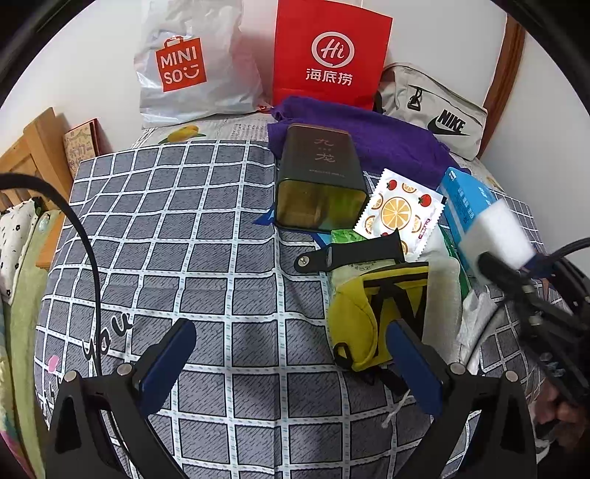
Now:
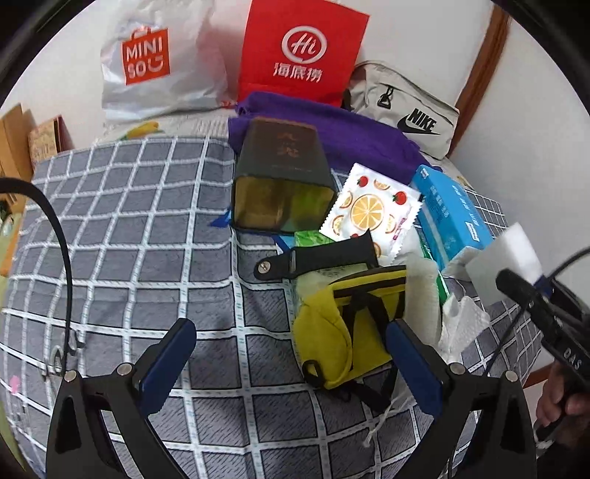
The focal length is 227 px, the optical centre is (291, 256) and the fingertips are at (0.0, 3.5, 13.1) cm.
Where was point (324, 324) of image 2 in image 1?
[354, 310]
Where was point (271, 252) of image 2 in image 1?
[310, 248]
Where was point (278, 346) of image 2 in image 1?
[313, 330]
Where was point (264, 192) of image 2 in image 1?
[303, 195]
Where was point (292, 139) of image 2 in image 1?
[328, 144]
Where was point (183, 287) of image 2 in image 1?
[230, 277]
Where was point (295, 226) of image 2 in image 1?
[332, 225]
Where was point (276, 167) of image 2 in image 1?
[314, 172]
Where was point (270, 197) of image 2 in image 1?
[308, 199]
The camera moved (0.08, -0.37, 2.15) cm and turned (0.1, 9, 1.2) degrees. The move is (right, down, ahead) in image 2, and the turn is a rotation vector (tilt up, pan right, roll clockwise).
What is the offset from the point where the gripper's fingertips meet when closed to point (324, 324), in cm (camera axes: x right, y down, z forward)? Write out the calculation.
Match in image 1: (354, 310)
Lens distortion: small
Corrected for the turn = (354, 310) rotated by (-0.1, -9, -1.2) degrees = (318, 308)
Disparity in y = 308 - 324 = -16 px
Pixels from centre = 308 - 256 = 52 px
Depth = (focal length * move down - pixels from centre * move ahead) / disparity = (227 * (-0.37) - 52 * 2.15) / (-16) = (-83.99 - 111.8) / (-16) = -195.79 / (-16) = 12.2 cm
Right of the camera = (x - centre x) * depth / focal length = (324 - 291) * 12.2 / 227 = 1.8 cm
Down from the camera = (y - centre y) * depth / focal length = (324 - 256) * 12.2 / 227 = 3.7 cm
From the fingertips = (right, down, depth) - fingertips = (1.8, 3.7, 12.2) - (0.0, 3.5, 13.1) = (1.8, 0.2, -0.9) cm
Between the fingers? yes
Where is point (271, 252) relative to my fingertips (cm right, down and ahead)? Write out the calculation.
Match in image 1: (310, 248)
Lens distortion: small
Corrected for the turn = (310, 248) rotated by (-0.1, -9, -1.2) degrees = (274, 248)
Disparity in y = 248 - 252 = -4 px, too small to triangulate
Depth ≈ 19.4 cm
Right of the camera = (x - centre x) * depth / focal length = (271 - 291) * 19.4 / 227 = -1.7 cm
Down from the camera = (y - centre y) * depth / focal length = (252 - 256) * 19.4 / 227 = -0.3 cm
From the fingertips = (right, down, depth) - fingertips = (-1.7, -0.3, 19.4) - (0.0, 3.5, 13.1) = (-1.7, -3.8, 6.3) cm
Between the fingers? no
